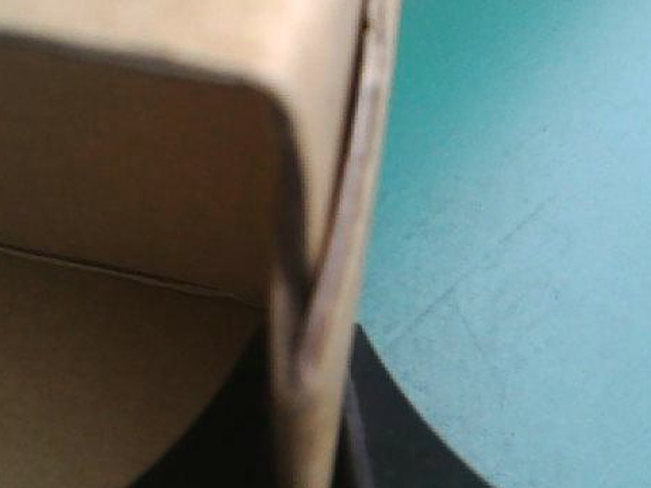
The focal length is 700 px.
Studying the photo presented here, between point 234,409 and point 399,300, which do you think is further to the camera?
point 399,300

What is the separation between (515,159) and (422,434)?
8.52 inches

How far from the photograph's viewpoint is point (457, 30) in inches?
12.48

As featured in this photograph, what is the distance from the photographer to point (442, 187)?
27.7 cm

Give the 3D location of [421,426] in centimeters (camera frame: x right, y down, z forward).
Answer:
(1.2, 2.3, 9.0)

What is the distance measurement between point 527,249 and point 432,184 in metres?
0.043

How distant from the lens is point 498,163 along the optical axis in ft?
0.933

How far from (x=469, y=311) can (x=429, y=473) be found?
7.06 inches

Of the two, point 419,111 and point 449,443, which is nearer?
point 449,443

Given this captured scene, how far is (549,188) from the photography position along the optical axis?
281 mm

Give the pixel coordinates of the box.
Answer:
[62, 167]

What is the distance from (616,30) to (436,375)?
19.2cm

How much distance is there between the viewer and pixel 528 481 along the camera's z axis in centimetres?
22.8

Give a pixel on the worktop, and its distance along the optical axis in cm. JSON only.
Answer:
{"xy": [556, 167], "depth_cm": 28.5}

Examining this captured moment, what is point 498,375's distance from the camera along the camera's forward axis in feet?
0.798

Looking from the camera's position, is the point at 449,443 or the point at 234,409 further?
the point at 449,443

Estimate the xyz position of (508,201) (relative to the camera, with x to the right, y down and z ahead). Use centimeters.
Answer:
(7.2, -1.7, 27.6)

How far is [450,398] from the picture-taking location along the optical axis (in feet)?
0.782

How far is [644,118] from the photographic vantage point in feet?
0.987
